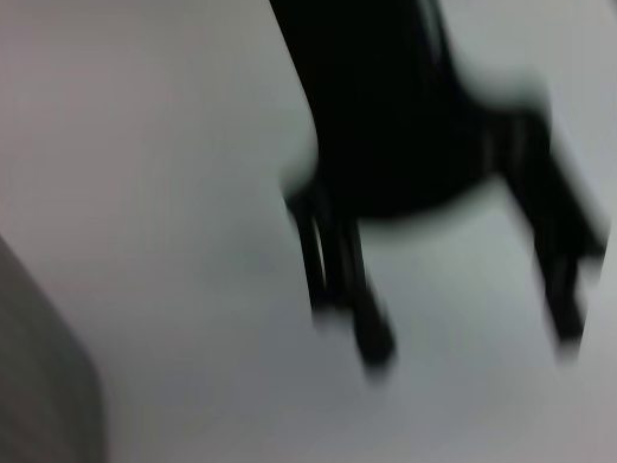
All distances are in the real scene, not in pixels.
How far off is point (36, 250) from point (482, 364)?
0.736 feet

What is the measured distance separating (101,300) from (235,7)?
0.614 ft

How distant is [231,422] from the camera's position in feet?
1.047

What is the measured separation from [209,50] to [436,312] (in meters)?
0.198

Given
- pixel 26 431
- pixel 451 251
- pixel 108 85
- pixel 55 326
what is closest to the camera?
pixel 26 431

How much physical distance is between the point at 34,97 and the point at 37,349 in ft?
0.636

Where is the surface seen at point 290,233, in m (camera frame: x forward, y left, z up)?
(0.358, 0.009, -0.001)

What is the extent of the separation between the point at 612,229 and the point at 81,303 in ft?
0.841

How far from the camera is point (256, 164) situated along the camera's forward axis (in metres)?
0.377

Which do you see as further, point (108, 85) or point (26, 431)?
point (108, 85)

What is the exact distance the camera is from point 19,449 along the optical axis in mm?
231

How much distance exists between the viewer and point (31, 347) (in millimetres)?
260

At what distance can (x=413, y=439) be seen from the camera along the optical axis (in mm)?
308

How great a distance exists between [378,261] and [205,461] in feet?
0.393

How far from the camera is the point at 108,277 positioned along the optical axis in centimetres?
35.7

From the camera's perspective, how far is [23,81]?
415 mm

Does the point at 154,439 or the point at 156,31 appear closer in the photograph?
the point at 154,439

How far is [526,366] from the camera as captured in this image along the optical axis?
31.7cm

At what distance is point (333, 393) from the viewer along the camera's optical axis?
0.320m

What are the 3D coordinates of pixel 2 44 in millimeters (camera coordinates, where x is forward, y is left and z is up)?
(429, 177, 109)

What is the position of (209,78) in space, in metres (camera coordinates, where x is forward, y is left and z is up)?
(0.404, 0.055, 0.085)

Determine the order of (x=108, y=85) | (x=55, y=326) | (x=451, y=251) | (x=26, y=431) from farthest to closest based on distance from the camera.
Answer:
1. (x=108, y=85)
2. (x=451, y=251)
3. (x=55, y=326)
4. (x=26, y=431)

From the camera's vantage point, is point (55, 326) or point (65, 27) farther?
point (65, 27)
